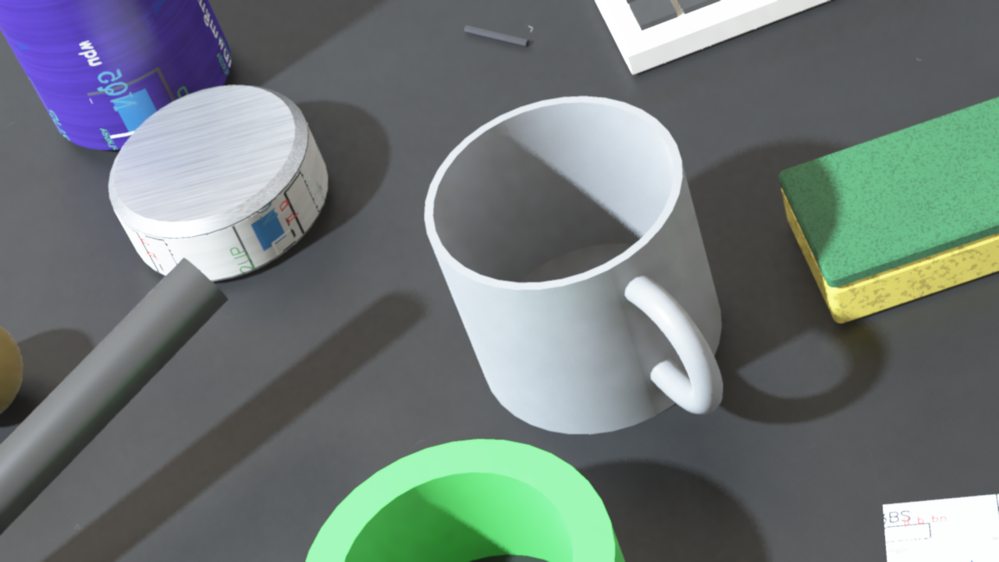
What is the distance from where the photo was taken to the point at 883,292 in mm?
712

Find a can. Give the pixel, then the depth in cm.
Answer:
(219, 181), 80.1 cm

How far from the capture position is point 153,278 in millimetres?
826

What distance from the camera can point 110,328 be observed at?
813mm

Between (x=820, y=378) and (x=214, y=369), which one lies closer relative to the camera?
(x=820, y=378)

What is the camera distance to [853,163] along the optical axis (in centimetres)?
73.5

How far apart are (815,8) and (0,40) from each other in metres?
0.39

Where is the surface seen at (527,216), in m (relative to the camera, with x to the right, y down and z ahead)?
(0.011, -0.024, 0.752)

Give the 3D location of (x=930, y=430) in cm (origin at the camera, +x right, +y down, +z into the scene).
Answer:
(14.5, 5.0, 68.1)

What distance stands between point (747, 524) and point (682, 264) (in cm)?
8.9

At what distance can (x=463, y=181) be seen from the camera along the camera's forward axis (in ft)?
2.36

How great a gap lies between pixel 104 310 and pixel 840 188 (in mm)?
301

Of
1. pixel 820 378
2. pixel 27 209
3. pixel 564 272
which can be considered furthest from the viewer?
pixel 27 209

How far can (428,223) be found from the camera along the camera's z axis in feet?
2.27

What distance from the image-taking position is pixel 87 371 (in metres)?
0.70

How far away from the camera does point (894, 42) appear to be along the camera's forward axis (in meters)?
0.81

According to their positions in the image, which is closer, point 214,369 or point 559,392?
point 559,392

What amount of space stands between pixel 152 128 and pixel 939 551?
38.3 centimetres
